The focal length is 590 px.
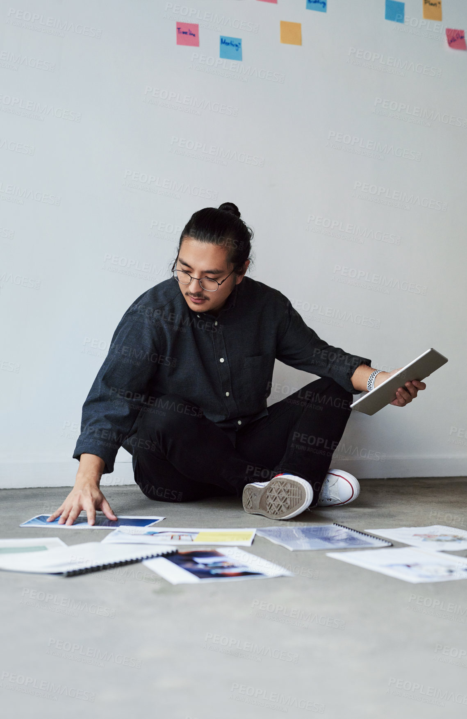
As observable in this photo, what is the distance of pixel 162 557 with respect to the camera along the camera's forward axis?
1.03m

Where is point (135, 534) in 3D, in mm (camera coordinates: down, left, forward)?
(352, 197, 1184)

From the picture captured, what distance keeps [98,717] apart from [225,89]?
7.00 feet

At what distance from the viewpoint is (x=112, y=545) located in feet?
3.55

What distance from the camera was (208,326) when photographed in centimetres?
162

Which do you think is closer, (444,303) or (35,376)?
(35,376)

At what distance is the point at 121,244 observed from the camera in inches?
81.5

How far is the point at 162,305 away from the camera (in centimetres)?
156

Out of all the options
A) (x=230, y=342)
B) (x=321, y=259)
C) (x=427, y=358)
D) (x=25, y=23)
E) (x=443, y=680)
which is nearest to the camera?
(x=443, y=680)

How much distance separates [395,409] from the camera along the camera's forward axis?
8.02 ft

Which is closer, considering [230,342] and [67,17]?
[230,342]

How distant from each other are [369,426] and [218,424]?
1.00m

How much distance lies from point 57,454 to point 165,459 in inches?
23.5

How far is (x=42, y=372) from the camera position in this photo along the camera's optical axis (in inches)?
79.0

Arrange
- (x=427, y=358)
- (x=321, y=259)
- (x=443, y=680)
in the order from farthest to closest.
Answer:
(x=321, y=259), (x=427, y=358), (x=443, y=680)

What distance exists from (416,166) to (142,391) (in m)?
1.68

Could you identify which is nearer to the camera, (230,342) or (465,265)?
(230,342)

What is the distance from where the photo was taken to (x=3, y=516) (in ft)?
4.74

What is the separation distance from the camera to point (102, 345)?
6.76 ft

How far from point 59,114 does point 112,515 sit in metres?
1.41

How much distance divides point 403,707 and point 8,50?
6.97 ft

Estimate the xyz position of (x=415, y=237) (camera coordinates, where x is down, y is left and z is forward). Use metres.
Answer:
(-0.51, -0.77, 2.49)

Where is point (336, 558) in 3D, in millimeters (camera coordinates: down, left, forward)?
(367, -189, 1083)
